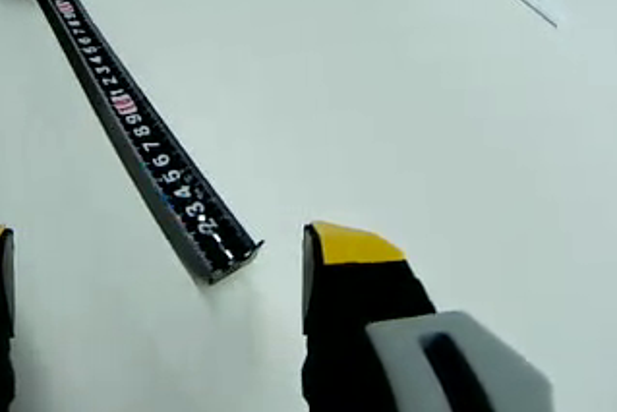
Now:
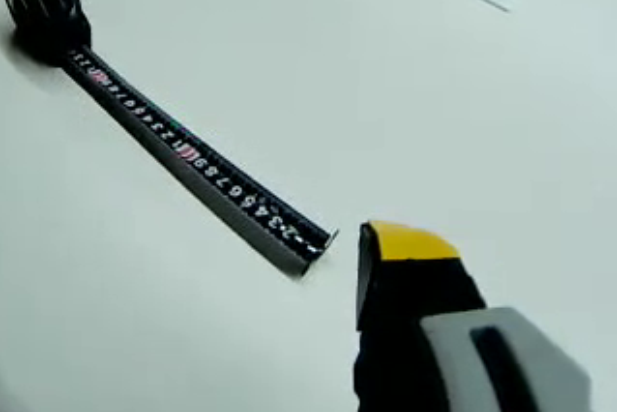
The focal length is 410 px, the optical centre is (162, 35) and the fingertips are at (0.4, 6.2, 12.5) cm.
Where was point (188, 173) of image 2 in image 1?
[116, 128]
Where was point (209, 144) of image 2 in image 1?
[150, 100]
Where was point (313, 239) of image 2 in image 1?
[234, 244]
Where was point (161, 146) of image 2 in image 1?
[98, 92]
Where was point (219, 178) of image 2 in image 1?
[148, 141]
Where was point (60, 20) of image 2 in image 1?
out of view
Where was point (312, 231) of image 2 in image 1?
[235, 232]
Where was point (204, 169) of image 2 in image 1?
[134, 127]
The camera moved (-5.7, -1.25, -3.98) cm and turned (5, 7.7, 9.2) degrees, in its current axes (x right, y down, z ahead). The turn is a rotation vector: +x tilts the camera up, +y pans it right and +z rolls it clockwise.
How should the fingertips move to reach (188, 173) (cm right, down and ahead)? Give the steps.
Match in image 1: (116, 128)
Lens distortion: small
Without the rotation = (116, 128) rotated by (-5, -7.7, -9.2) degrees = (77, 180)
Shift in x = 77 - 188 = -111 px
Pixels from centre = 77 - 162 = -85 px
Depth = (focal length * move right - pixels from centre * move ahead) / shift = (410 * (-5.7) - (-85) * (-3.98)) / (-111) = (-2337 - 338.3) / (-111) = -2675.3 / (-111) = 24.1 cm
Right of the camera ~ 1.6 cm
Down from the camera ~ 8.4 cm
Offset = (right, down, depth) - fingertips = (1.6, 8.4, 24.1) - (0.4, 6.2, 12.5) = (1.2, 2.2, 11.6) cm
If I closed now, would that point be between the fingertips? no
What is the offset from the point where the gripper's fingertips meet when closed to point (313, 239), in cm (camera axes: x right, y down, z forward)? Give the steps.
Match in image 1: (234, 244)
Lens distortion: too large to triangulate
Estimated depth ~ 19.0 cm
Right of the camera ~ 8.2 cm
Down from the camera ~ 11.0 cm
Offset = (right, down, depth) - fingertips = (8.2, 11.0, 19.0) - (0.4, 6.2, 12.5) = (7.8, 4.8, 6.5) cm
If I closed now, would that point be between the fingertips? no
